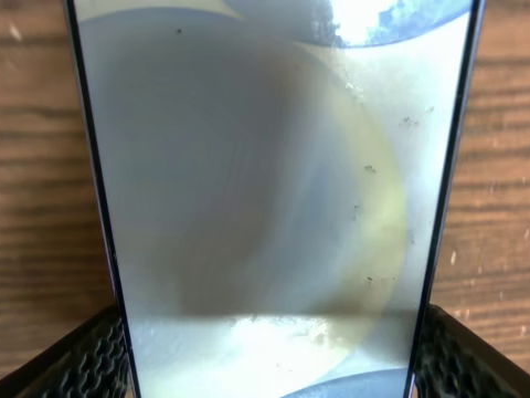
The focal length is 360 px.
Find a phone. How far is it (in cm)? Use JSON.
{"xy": [273, 108], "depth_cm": 7.8}
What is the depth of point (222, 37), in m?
0.073
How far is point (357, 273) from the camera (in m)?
0.091
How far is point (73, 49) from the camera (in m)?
0.073
